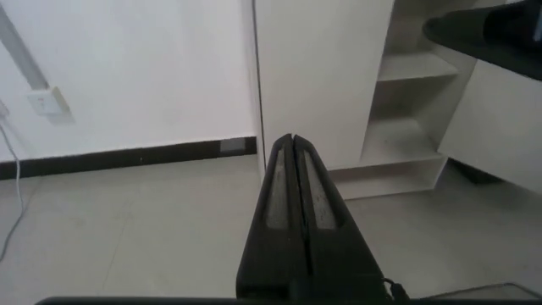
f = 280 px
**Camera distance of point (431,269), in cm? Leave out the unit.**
56.9

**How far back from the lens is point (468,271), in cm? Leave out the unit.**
56.6

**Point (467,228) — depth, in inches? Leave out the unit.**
25.3

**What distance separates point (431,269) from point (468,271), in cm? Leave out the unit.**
7.7

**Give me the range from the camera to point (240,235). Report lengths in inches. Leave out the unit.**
25.2

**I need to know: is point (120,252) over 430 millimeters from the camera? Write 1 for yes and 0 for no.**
1

